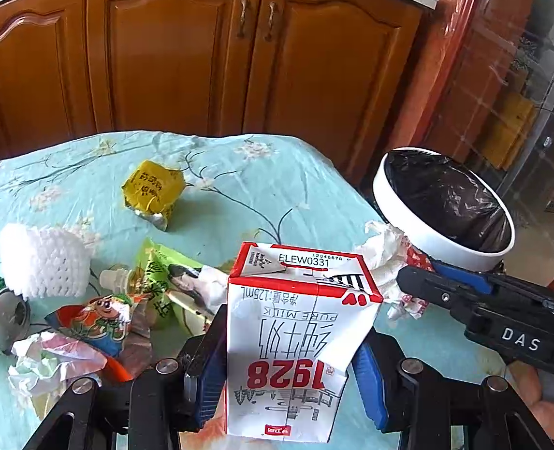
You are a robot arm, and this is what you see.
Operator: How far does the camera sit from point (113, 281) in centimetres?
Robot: 19.5
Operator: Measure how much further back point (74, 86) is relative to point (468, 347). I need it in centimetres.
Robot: 43.4
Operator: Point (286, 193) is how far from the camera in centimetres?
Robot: 32.1
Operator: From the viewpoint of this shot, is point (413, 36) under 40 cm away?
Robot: no
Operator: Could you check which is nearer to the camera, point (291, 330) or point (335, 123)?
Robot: point (291, 330)
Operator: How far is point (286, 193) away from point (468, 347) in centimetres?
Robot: 24.1
